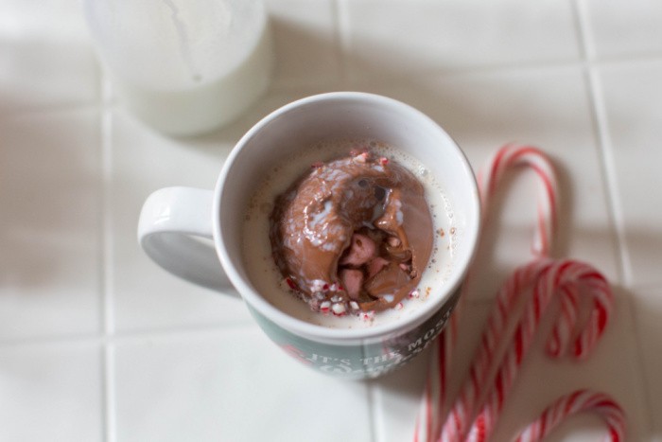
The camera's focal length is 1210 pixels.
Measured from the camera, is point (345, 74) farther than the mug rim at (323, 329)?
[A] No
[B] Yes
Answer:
[B] Yes
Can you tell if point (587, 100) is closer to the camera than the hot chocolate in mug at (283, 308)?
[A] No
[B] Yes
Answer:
[A] No
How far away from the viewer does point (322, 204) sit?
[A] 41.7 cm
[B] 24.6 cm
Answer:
[A] 41.7 cm
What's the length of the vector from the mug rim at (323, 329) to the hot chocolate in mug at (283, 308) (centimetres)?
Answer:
3.2 cm
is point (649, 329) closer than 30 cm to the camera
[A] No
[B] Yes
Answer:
[A] No
